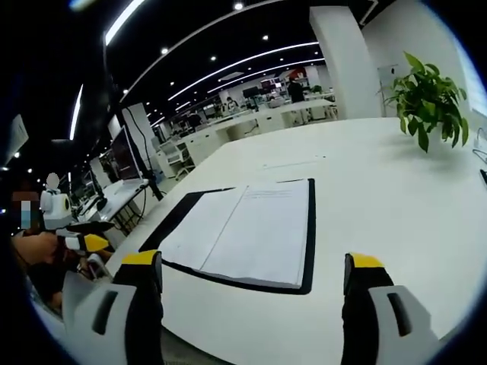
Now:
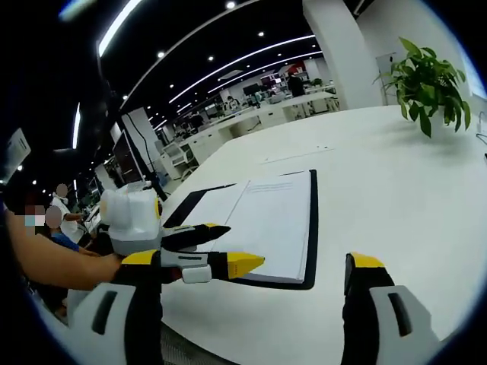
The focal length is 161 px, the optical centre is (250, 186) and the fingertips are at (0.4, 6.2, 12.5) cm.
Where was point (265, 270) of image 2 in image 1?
[263, 274]
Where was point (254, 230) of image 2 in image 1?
[252, 235]
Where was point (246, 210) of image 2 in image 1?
[244, 215]
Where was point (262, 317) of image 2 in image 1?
[260, 320]
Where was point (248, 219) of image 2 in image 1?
[246, 224]
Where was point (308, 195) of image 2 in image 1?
[306, 203]
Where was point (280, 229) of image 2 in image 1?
[278, 235]
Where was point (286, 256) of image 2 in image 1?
[284, 262]
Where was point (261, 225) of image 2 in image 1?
[259, 231]
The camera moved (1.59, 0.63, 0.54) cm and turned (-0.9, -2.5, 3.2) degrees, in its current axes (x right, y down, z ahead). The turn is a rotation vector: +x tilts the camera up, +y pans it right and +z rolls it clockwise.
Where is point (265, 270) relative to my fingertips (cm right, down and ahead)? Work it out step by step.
In image 1: (263, 274)
Lens distortion: too large to triangulate
Depth by eye ≈ 21.8 cm
Right of the camera ≈ 2.3 cm
Down from the camera ≈ 12.7 cm
From the fingertips = (right, down, depth) - fingertips = (2.3, 12.7, 21.8) - (0.4, 6.2, 12.5) = (1.9, 6.5, 9.3) cm
Would the fingertips close on that exact spot? no
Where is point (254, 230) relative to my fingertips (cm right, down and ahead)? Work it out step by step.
In image 1: (252, 235)
Lens distortion: small
Without the rotation = (252, 235) rotated by (0.9, 2.5, -3.2) degrees = (262, 232)
Shift in x = 262 - 254 = 8 px, too small to triangulate
Depth by eye ≈ 30.6 cm
Right of the camera ≈ 0.9 cm
Down from the camera ≈ 8.6 cm
From the fingertips = (right, down, depth) - fingertips = (0.9, 8.6, 30.6) - (0.4, 6.2, 12.5) = (0.5, 2.4, 18.1) cm
Would the fingertips close on that exact spot? no
